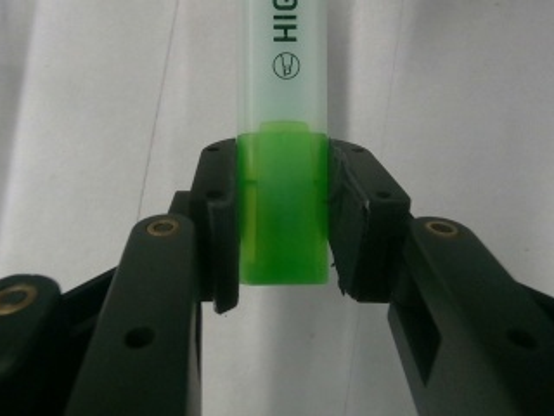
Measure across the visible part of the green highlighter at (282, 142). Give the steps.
Actual size ≈ 2.2 cm
Endpoints: (238, 142), (328, 142)
Apparent size = 328 − 238 = 90 px
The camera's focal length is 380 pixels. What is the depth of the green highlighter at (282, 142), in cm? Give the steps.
Distance from the camera = focal length × actual size / apparent size = 380 × 2.2 / 90 = 9.3 cm
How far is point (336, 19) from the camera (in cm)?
15.0
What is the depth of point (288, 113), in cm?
8.9
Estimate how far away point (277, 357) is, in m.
0.14
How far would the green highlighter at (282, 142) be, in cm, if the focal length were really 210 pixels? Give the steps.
Distance from the camera = focal length × actual size / apparent size = 210 × 2.2 / 90 = 5.1 cm
